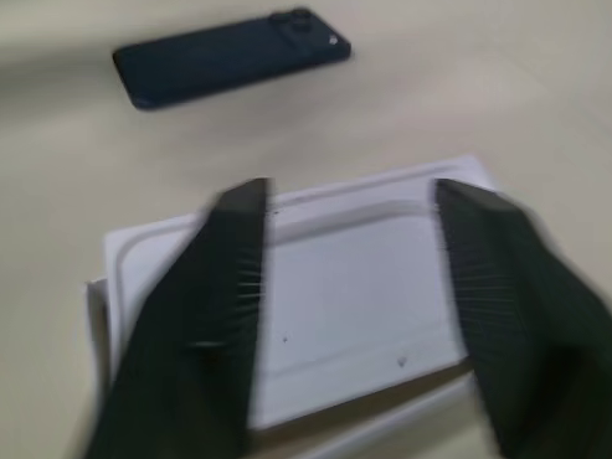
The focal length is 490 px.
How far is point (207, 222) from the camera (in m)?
0.076
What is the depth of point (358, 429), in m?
0.156
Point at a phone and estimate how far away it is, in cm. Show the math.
Location: (206, 63)
Endpoints: (122, 81), (338, 33)
Size in pixels = sqrt((338 - 122)**2 + (81 - 33)**2) = 221 px
Physical size ~ 15.0 cm
Depth = focal length * physical size / size in pixels = 490 * 15.0 / 221 = 33.3 cm
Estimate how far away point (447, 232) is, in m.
0.089
